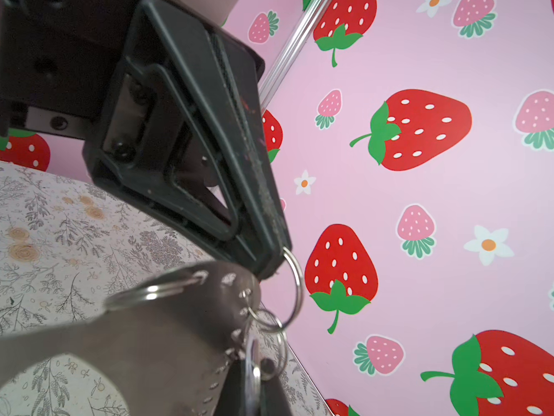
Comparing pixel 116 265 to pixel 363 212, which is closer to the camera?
pixel 116 265

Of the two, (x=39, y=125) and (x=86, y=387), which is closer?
(x=39, y=125)

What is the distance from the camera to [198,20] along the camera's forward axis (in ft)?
0.305

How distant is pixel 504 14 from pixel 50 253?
35.28 inches

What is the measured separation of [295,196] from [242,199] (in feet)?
2.238

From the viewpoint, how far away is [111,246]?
1.699 ft

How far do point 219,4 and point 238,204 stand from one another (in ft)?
0.289

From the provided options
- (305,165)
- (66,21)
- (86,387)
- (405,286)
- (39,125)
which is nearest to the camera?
(66,21)

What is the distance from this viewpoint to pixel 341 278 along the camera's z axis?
0.641 meters

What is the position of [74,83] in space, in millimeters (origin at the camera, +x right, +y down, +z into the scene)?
(-69, -39, 90)

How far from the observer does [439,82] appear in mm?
611

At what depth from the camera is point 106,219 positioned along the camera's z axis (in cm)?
57.4

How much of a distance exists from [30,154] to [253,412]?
0.766 metres

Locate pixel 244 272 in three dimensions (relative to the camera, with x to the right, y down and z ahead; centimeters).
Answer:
(-1.0, 1.8, 8.2)

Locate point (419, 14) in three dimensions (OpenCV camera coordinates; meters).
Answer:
(0.311, -0.398, 0.664)

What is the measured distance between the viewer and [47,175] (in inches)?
22.05

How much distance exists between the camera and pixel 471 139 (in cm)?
56.0

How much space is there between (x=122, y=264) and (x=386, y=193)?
554 millimetres

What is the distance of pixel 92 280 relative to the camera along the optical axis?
432 millimetres

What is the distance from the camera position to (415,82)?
2.102 feet

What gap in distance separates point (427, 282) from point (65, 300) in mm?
611

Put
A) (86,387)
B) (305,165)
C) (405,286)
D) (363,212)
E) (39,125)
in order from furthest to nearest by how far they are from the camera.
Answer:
(305,165) → (363,212) → (405,286) → (86,387) → (39,125)

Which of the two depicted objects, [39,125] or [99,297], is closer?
[39,125]
